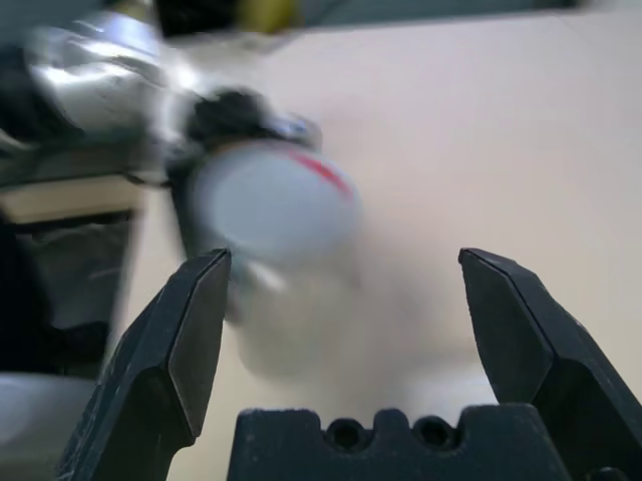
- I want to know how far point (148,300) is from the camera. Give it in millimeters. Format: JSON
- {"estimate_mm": 298}
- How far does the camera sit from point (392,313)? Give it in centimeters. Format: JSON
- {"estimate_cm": 28.2}
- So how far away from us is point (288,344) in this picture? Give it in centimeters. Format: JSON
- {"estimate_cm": 27.0}
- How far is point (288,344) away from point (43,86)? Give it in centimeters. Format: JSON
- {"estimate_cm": 21.8}
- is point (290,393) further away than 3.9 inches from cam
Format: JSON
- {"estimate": true}
